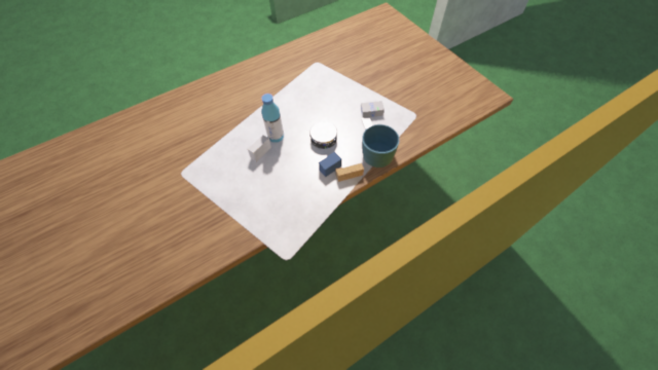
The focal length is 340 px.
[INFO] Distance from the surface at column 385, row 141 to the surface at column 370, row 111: 11.8 centimeters
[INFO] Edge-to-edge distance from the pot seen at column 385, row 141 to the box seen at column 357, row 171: 2.3 centimeters
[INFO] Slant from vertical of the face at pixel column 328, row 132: 90 deg
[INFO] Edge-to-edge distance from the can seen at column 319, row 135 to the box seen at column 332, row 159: 4.2 centimeters
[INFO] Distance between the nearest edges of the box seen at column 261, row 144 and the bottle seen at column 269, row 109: 1.6 centimeters
